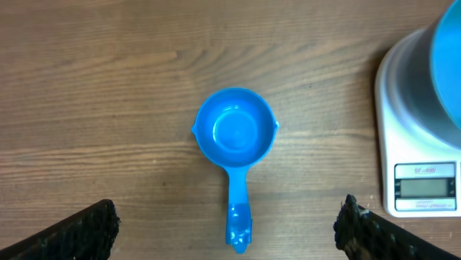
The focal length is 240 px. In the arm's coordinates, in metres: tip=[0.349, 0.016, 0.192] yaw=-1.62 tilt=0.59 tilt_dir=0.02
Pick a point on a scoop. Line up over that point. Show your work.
Scoop: pixel (235, 126)
Going straight down, the gripper lands at: (236, 181)
Gap right in the image ≈ -0.002 m
Gap up in the image ≈ 0.065 m
Image right, in the arm's axes = (cos(yaw), sin(yaw)) = (cos(-1.62), sin(-1.62)) = (-0.049, -0.999)
Image up, in the arm's axes = (-sin(yaw), cos(yaw)) = (0.999, -0.049)
Move = gap right × image right + gap up × image up = -0.002 × (-0.049, -0.999) + 0.065 × (0.999, -0.049) = (0.065, -0.001) m
Target = tip + move = (0.349, 0.016) + (0.065, -0.001) = (0.414, 0.015) m
Distance to move = √(0.065² + (-0.001)²) = 0.065 m
Lined up before the move (within 0.02 m)? 0.065 ≥ 0.02, so no
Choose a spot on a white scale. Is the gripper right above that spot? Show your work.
White scale: pixel (420, 159)
Going straight down, the gripper lands at: (236, 181)
Gap right in the image ≈ 0.208 m
Gap up in the image ≈ 0.025 m
Image right, in the arm's axes = (cos(yaw), sin(yaw)) = (cos(-1.62), sin(-1.62)) = (-0.049, -0.999)
Image up, in the arm's axes = (-sin(yaw), cos(yaw)) = (0.999, -0.049)
Move = gap right × image right + gap up × image up = 0.208 × (-0.049, -0.999) + 0.025 × (0.999, -0.049) = (0.015, -0.209) m
Target = tip + move = (0.349, 0.016) + (0.015, -0.209) = (0.364, -0.193) m
Distance to move = √(0.015² + (-0.209)²) = 0.210 m
Lined up (within 0.02 m)? 0.210 ≥ 0.02, so no
